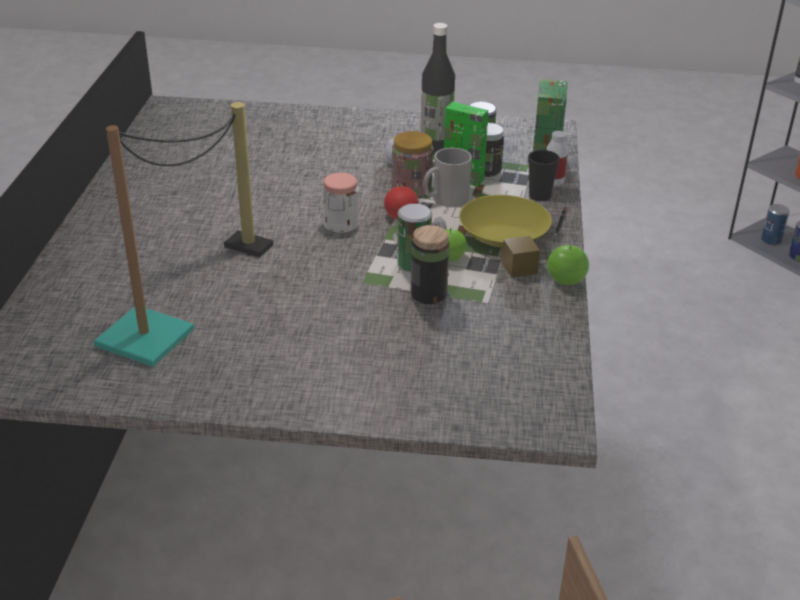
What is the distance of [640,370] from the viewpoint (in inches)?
117.02

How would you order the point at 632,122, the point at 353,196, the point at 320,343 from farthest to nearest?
the point at 632,122 > the point at 353,196 > the point at 320,343

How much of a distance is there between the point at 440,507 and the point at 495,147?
0.857 m

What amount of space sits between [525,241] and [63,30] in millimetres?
3555

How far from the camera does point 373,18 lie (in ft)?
15.472

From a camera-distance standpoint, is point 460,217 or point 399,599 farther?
point 460,217

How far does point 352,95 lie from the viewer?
4.414 meters

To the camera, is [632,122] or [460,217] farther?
[632,122]

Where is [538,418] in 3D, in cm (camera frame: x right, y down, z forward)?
(22.7, 19.4, 175.3)

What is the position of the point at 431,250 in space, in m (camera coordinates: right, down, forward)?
(0.057, -0.090, 1.937)

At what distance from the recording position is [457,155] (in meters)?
2.311

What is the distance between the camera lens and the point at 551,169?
2.278 m

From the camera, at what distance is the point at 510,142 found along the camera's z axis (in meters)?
2.557

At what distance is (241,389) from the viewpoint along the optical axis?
1803 mm

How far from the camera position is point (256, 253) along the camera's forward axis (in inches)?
83.78

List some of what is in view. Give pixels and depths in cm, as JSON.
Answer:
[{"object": "bottle", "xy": [437, 89], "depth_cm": 239.7}, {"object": "box", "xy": [468, 135], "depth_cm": 231.6}]

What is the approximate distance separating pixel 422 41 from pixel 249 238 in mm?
2831

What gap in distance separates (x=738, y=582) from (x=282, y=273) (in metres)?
1.225
